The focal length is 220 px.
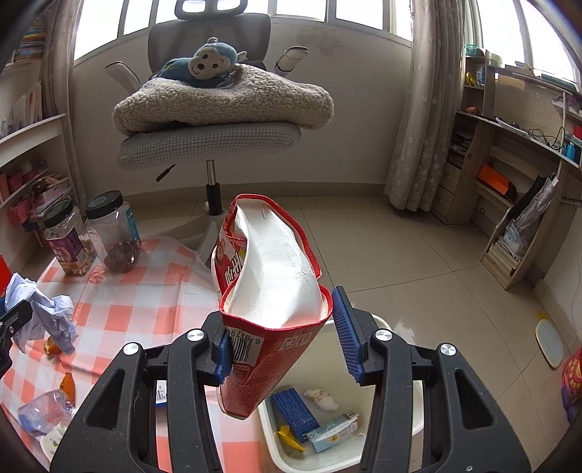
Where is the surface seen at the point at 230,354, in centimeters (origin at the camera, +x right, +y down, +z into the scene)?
(-2.5, 4.7, 8.0)

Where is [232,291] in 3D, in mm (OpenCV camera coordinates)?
(-23, 21, 86)

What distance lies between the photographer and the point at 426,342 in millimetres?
561

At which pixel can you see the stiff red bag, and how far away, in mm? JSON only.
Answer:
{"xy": [269, 287], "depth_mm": 86}

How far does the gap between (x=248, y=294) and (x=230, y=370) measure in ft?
0.110

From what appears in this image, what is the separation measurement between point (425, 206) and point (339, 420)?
4.065 ft

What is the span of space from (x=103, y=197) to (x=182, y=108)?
25.3 centimetres

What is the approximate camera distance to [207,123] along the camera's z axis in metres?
0.430

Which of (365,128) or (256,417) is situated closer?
(256,417)

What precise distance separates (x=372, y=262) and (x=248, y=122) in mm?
698

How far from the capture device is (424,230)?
110.9 cm

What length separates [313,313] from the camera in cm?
8.5

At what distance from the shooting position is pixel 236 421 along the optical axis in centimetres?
20.0

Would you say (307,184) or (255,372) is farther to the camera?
(307,184)

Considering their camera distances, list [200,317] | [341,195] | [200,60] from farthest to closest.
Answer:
[341,195] → [200,60] → [200,317]

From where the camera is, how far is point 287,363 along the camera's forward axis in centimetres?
8.9

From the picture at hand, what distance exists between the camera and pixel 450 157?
104.6 centimetres

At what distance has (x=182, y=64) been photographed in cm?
40.5
